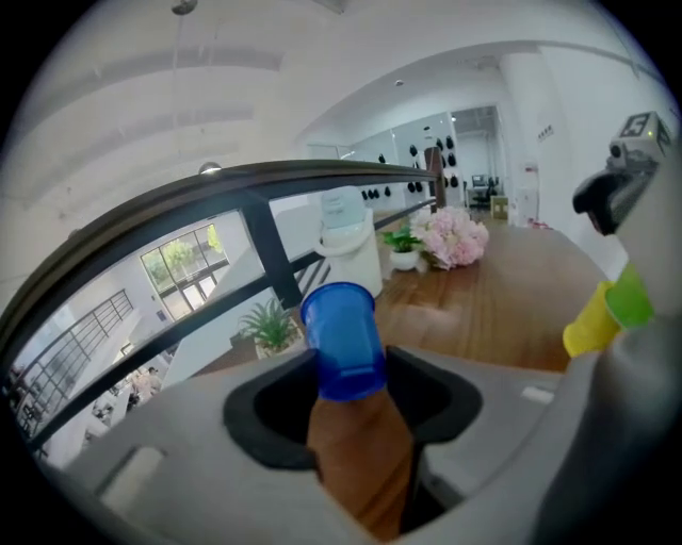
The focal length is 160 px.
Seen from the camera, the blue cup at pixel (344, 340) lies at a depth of 0.099 metres.
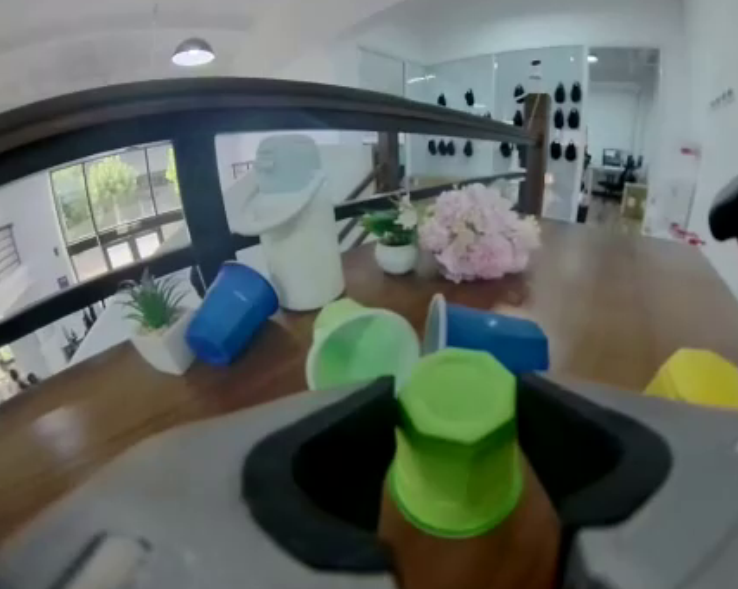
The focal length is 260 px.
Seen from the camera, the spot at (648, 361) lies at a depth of 0.142 metres.
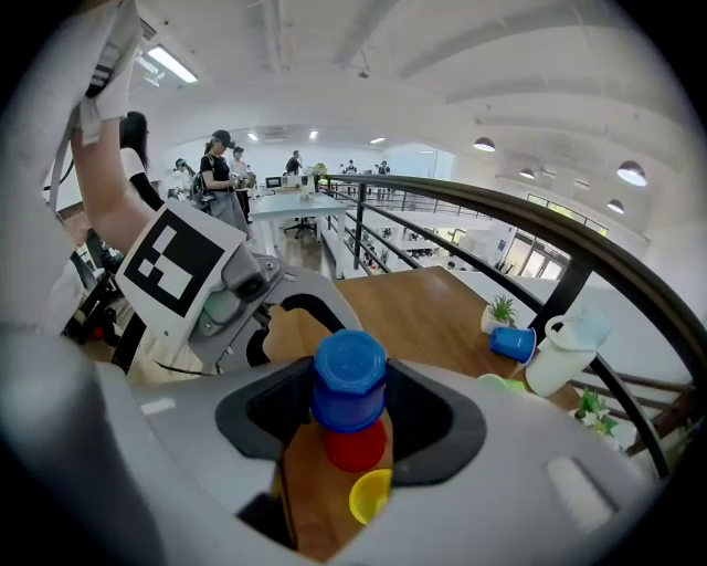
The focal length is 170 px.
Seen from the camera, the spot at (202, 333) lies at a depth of 0.097 metres.
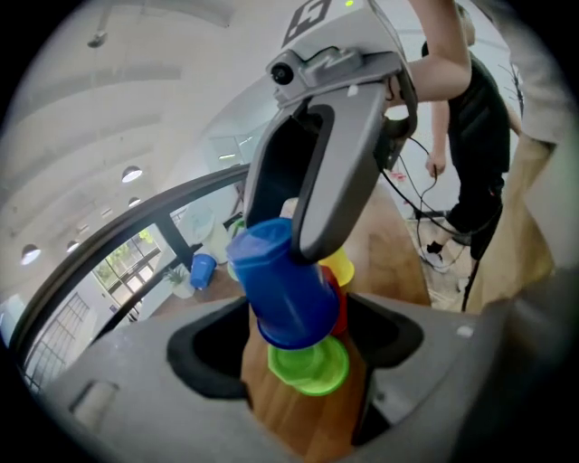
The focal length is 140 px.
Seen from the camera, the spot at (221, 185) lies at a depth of 0.574 metres.
